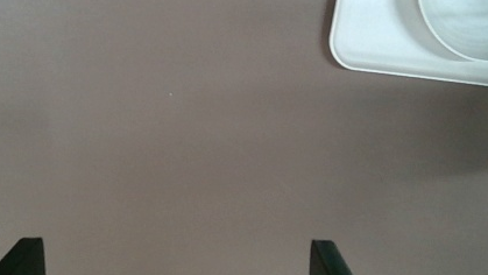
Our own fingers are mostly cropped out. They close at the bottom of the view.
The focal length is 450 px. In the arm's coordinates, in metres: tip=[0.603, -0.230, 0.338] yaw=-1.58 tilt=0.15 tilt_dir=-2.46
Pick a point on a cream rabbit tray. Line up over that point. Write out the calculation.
Cream rabbit tray: at (381, 35)
Going straight down, the gripper lands at: (166, 91)
Gap right in the image ≈ 0.242 m
Gap up in the image ≈ 0.055 m
Image right, in the arm's axes = (cos(yaw), sin(yaw)) = (cos(-1.58), sin(-1.58)) = (-0.009, -1.000)
Image up, in the arm's axes = (-sin(yaw), cos(yaw)) = (1.000, -0.009)
Move = gap right × image right + gap up × image up = 0.242 × (-0.009, -1.000) + 0.055 × (1.000, -0.009) = (0.053, -0.242) m
Target = tip + move = (0.603, -0.230) + (0.053, -0.242) = (0.656, -0.472) m
Length of the move = √(0.053² + (-0.242)²) = 0.248 m
Lined up already (within 0.02 m)? 0.248 ≥ 0.02, so no
